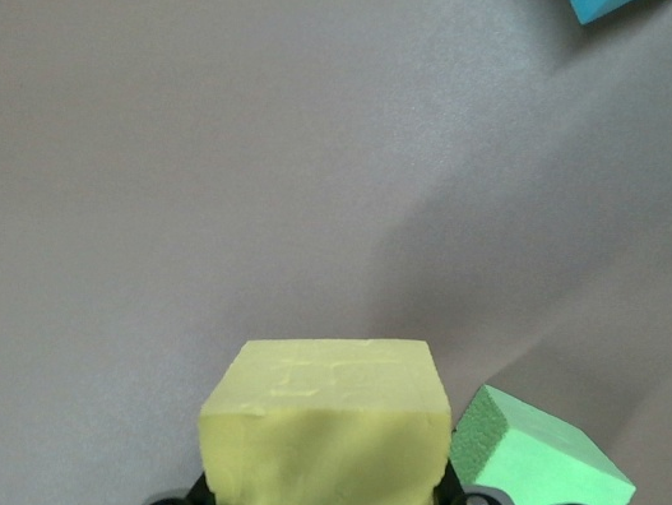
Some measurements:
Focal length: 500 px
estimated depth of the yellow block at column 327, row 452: 11.9 cm.
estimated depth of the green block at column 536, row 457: 19.6 cm.
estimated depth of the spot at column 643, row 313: 24.3 cm.
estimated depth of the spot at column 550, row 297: 24.8 cm.
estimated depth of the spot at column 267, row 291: 26.3 cm.
